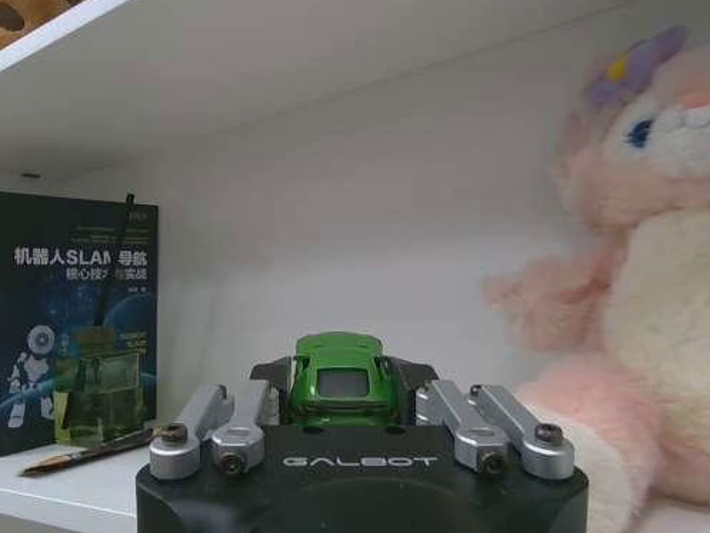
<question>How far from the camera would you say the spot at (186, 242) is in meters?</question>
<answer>about 0.639 meters</answer>
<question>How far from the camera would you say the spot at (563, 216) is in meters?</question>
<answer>about 0.439 meters</answer>
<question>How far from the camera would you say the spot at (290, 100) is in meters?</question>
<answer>about 0.541 meters</answer>
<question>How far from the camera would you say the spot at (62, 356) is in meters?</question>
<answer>about 0.562 meters</answer>
